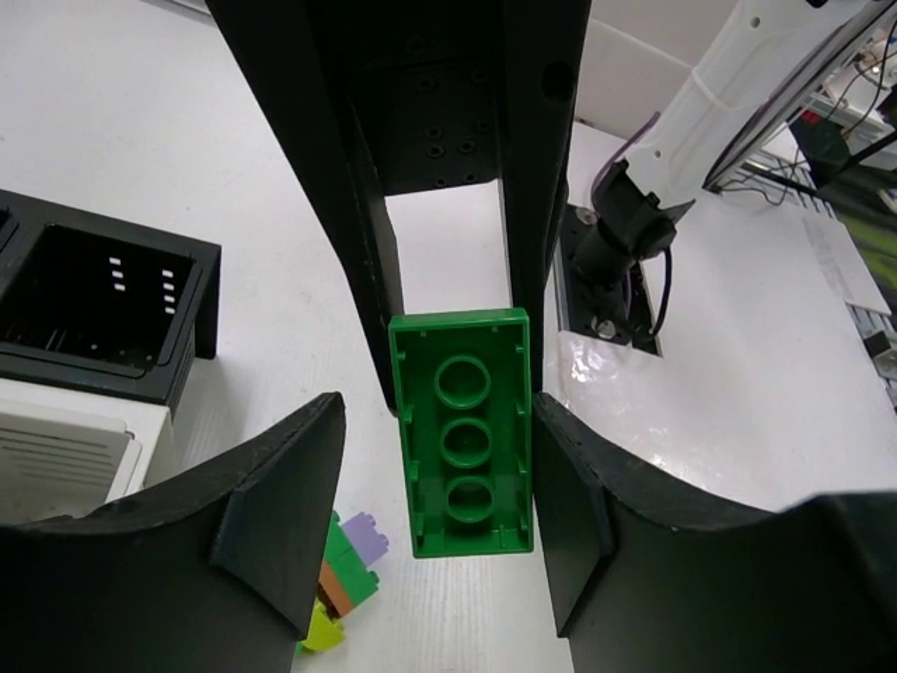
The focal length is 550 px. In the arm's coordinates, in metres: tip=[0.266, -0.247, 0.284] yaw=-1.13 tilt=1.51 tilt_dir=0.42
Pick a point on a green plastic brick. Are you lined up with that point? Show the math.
Green plastic brick: at (459, 363)
Spot straight below the gripper: (431, 404)
Error right in the image: about 0.000 m
Error up in the image: about -0.001 m
Image right, in the arm's axes = (cos(yaw), sin(yaw)) = (cos(-1.13), sin(-1.13)) = (0.427, -0.904)
Image up, in the arm's axes = (-sin(yaw), cos(yaw)) = (0.904, 0.427)
Move = error right * image right + error up * image up = 0.000 * (0.427, -0.904) + (-0.001) * (0.904, 0.427) = (-0.001, 0.000) m
Goal = tip + move = (0.266, -0.247) + (-0.001, 0.000) = (0.265, -0.247) m
Distance to move = sqrt((-0.001)^2 + 0.000^2) = 0.001 m
Lined up (within 0.02 m)? 0.001 < 0.02, so yes
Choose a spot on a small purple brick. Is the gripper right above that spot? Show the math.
Small purple brick: at (359, 529)
Spot straight below the gripper: (431, 404)
Error right in the image: about 0.025 m (measured parallel to the ground, though from here the point appears left of the landing spot)
Error up in the image: about 0.036 m (measured parallel to the ground, though from here the point appears below the landing spot)
Image right, in the arm's axes = (cos(yaw), sin(yaw)) = (cos(-1.13), sin(-1.13)) = (0.427, -0.904)
Image up, in the arm's axes = (-sin(yaw), cos(yaw)) = (0.904, 0.427)
Move = error right * image right + error up * image up = 0.025 * (0.427, -0.904) + 0.036 * (0.904, 0.427) = (0.043, -0.007) m
Goal = tip + move = (0.266, -0.247) + (0.043, -0.007) = (0.309, -0.254) m
Distance to move = sqrt(0.043^2 + (-0.007)^2) = 0.044 m
Lined up (within 0.02 m)? 0.044 >= 0.02, so no
